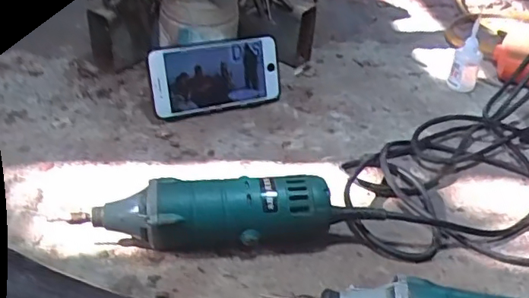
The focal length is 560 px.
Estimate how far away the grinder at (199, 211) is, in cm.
46.0
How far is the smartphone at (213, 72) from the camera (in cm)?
65.2
